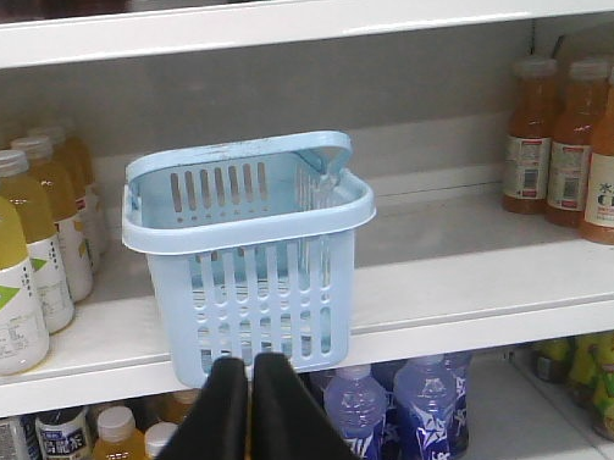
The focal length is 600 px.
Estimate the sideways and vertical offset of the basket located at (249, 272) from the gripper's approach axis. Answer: 0.7 centimeters to the right, 11.5 centimeters down.
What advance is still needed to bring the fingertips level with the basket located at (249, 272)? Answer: 31.6 centimeters.
